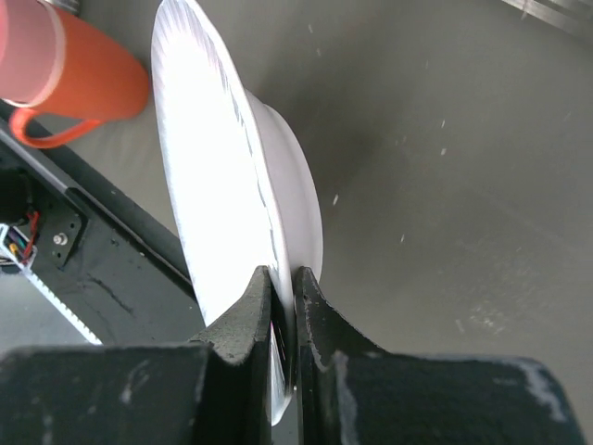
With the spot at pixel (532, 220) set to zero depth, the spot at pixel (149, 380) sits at -0.22 meters.
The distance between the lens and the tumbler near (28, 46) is 0.24 meters.
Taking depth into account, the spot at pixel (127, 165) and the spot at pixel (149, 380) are 0.39 meters apart.
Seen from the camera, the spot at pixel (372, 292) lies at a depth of 0.29 meters.
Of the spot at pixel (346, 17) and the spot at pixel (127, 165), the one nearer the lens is the spot at pixel (346, 17).
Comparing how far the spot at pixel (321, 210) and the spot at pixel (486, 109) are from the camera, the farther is the spot at pixel (321, 210).
